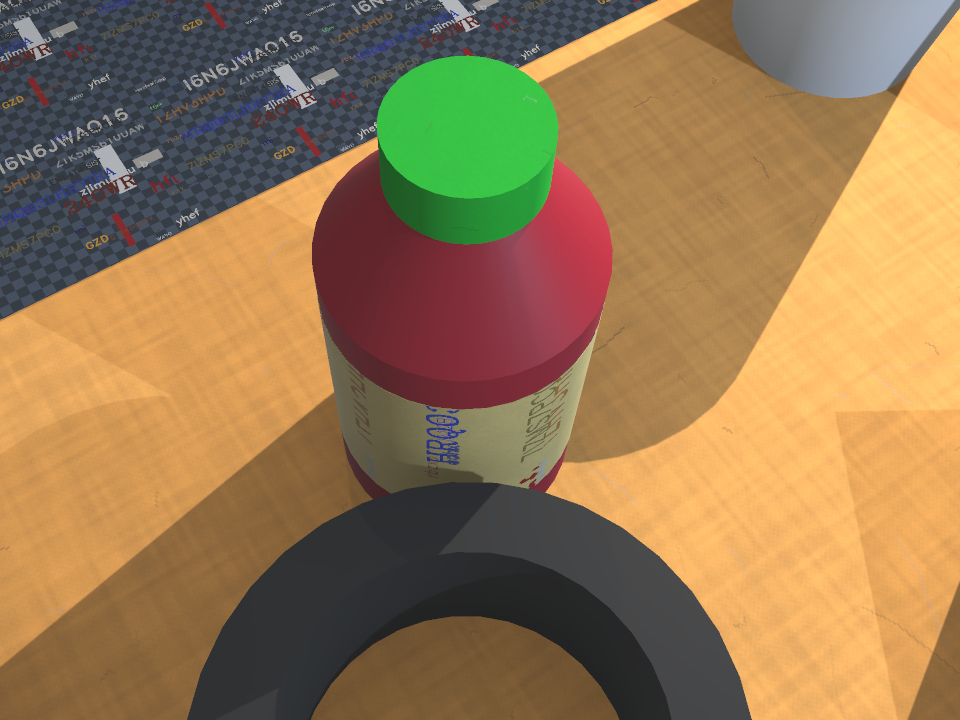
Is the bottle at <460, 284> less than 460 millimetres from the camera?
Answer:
Yes.
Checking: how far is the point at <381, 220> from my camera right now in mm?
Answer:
197
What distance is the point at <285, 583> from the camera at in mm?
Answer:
220
